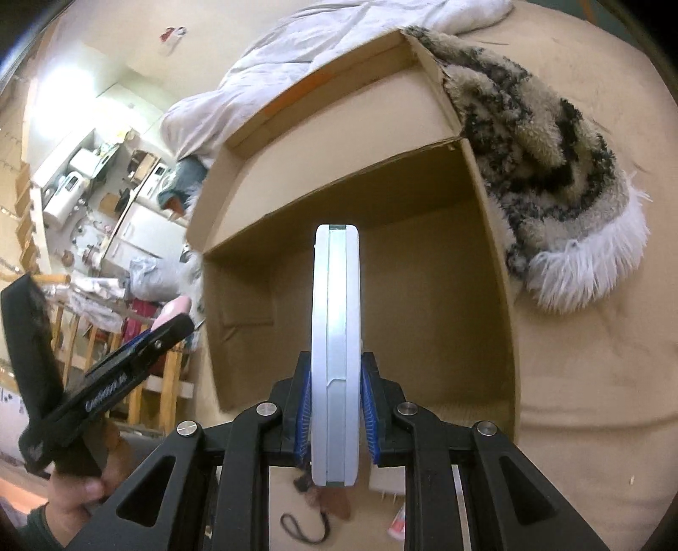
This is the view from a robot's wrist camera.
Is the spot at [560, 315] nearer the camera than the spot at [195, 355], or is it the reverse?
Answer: I'd say the spot at [560, 315].
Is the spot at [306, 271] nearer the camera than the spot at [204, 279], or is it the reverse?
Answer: I'd say the spot at [204, 279].
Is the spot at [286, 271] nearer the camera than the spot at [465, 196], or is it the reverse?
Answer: I'd say the spot at [465, 196].
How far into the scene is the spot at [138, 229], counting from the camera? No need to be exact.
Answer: It's roughly 2.00 m from the lens.
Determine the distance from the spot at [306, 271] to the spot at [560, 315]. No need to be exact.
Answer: About 0.28 m.
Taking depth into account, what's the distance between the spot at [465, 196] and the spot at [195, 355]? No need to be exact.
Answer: Roughly 1.72 m in a straight line.
